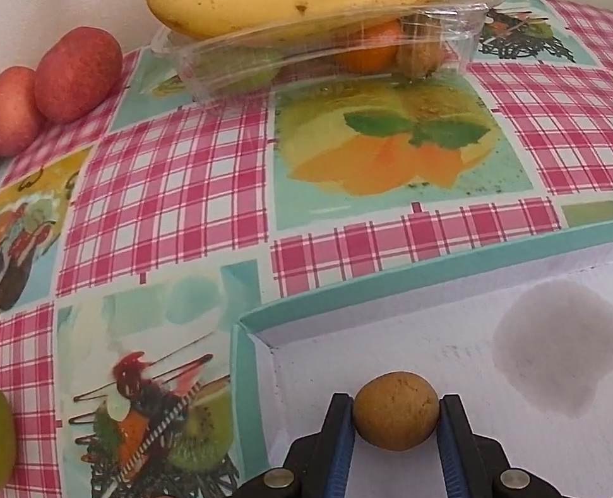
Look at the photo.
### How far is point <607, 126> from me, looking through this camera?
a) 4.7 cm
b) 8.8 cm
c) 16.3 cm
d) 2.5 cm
c

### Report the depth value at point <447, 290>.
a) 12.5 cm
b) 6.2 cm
a

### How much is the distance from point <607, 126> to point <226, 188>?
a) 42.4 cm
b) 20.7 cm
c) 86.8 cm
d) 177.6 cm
b

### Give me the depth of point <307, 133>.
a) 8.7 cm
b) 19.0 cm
b

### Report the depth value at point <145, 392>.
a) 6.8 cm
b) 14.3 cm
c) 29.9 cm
b

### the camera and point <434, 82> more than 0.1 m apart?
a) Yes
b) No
a

